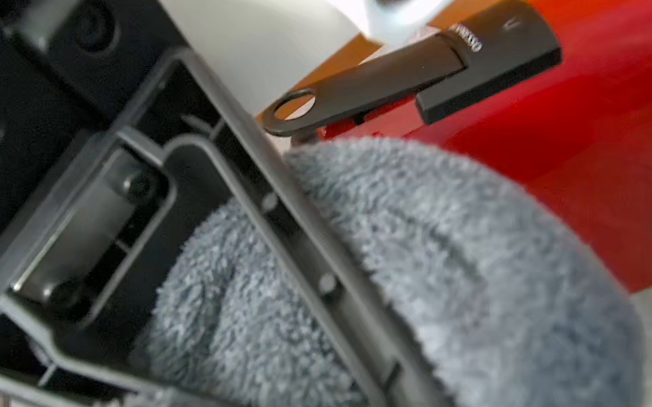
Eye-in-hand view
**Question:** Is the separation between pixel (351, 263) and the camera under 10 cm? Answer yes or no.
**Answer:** yes

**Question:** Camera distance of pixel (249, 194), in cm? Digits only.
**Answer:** 7.5

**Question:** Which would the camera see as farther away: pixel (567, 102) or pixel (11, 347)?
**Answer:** pixel (567, 102)

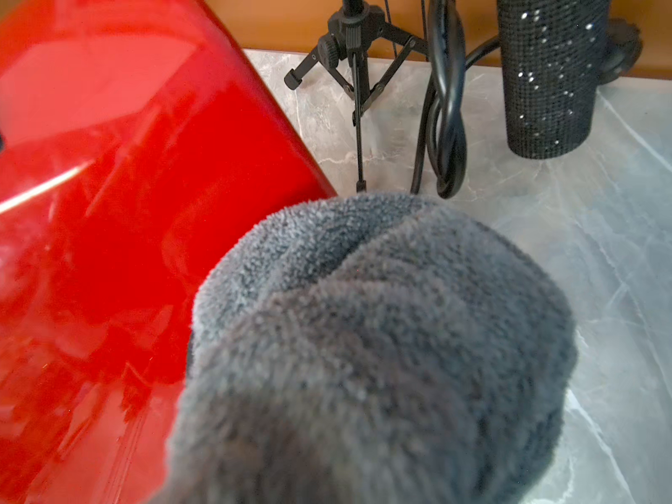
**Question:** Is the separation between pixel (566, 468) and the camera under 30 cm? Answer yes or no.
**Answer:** yes

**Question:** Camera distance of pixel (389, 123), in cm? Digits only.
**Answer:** 26.9

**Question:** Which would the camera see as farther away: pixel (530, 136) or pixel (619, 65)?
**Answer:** pixel (619, 65)

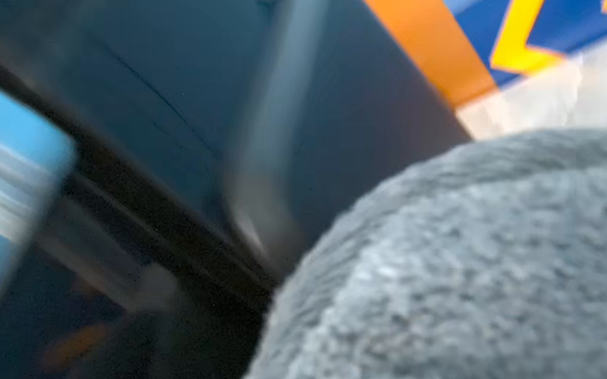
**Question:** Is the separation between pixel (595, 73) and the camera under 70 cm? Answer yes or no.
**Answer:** yes

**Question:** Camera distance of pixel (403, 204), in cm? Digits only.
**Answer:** 6.1

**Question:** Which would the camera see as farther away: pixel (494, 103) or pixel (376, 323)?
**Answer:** pixel (494, 103)

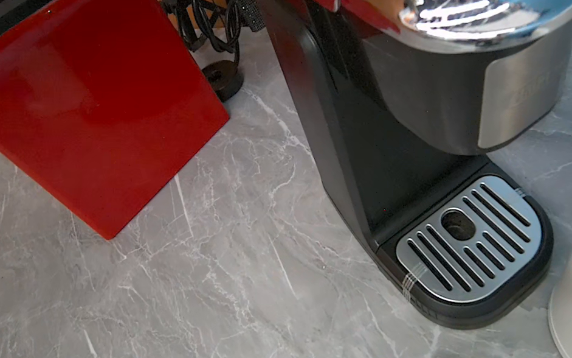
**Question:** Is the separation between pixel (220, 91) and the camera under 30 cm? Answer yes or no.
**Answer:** no

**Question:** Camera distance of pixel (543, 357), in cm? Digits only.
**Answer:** 24.5

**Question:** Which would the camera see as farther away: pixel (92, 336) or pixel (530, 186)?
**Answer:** pixel (92, 336)

